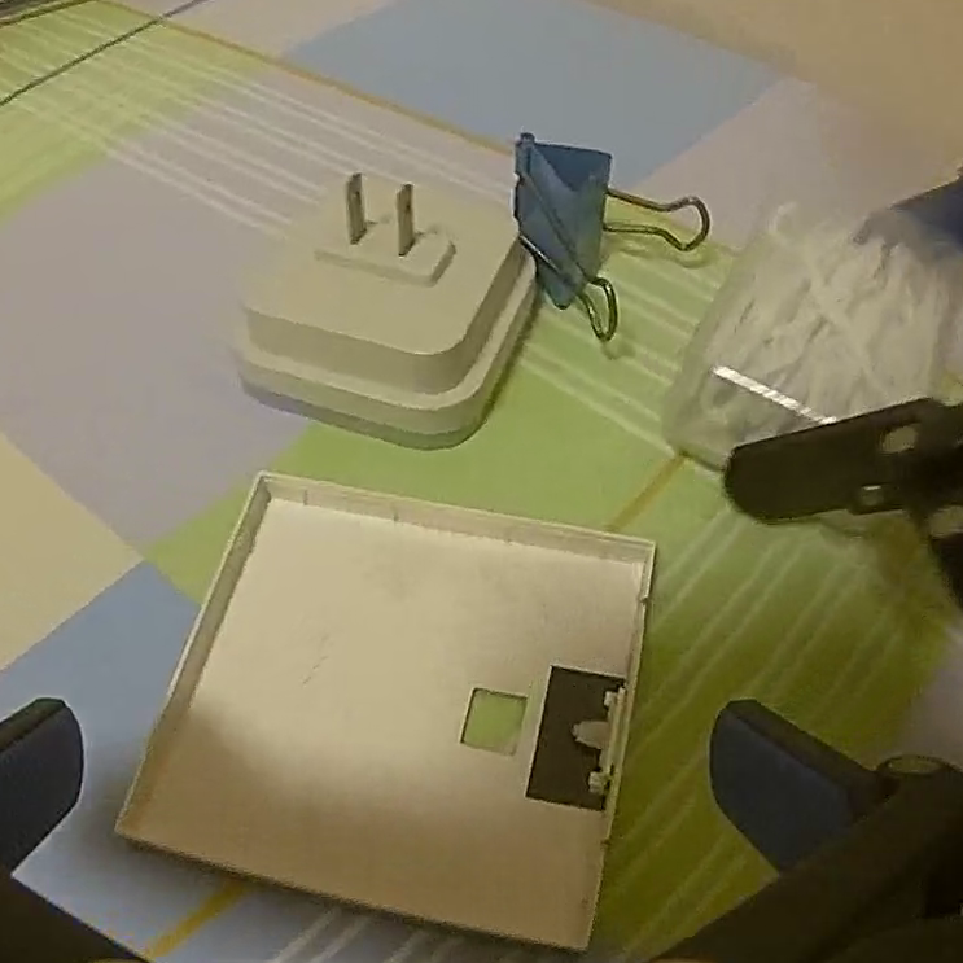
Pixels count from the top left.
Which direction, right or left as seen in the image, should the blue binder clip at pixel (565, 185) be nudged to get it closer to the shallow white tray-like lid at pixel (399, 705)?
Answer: left
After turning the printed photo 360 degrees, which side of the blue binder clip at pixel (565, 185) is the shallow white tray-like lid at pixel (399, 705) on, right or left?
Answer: left
